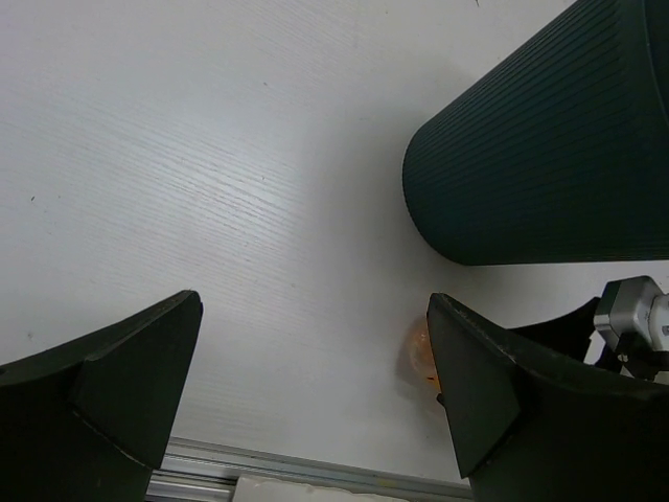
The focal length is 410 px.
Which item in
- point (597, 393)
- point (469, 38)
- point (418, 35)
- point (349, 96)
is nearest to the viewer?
point (597, 393)

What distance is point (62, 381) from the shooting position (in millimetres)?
75

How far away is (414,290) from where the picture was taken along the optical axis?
39.1cm

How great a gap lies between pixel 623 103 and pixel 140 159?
12.03 inches

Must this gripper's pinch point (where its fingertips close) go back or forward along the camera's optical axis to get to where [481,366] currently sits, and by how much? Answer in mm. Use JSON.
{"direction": "back", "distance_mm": 52}

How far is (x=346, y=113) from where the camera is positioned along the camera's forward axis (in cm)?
38.5

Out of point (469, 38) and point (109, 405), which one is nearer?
point (109, 405)

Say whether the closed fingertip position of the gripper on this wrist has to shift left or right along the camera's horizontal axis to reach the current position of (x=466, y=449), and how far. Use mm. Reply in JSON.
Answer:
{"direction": "right", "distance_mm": 42}

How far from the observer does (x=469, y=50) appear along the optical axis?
0.46m

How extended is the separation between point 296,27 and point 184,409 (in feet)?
1.11

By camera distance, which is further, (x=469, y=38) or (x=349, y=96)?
(x=469, y=38)

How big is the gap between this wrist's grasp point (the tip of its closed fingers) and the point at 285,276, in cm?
19.4

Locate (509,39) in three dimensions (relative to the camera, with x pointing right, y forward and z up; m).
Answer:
(0.222, 0.493, 0.262)

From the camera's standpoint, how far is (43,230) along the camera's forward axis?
0.902 feet

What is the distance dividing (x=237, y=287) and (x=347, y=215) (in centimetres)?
11.7

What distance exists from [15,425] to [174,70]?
321 mm

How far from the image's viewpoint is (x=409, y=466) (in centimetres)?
36.4

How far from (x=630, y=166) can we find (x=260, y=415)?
0.950 ft

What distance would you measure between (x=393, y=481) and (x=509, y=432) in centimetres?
31.8

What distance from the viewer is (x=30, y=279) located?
0.27 metres

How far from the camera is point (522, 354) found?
8.8 centimetres

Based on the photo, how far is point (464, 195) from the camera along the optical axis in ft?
1.08

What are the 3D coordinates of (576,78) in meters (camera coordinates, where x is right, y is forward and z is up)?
(0.137, 0.223, 0.097)

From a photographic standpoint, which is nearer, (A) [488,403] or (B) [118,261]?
(A) [488,403]

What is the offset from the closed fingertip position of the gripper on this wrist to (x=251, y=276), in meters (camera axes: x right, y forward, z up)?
(-0.055, 0.180, -0.001)

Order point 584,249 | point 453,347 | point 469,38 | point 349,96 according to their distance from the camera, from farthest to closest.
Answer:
1. point 469,38
2. point 349,96
3. point 584,249
4. point 453,347

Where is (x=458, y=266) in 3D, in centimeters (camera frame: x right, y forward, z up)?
(13.4, 41.6, -1.1)
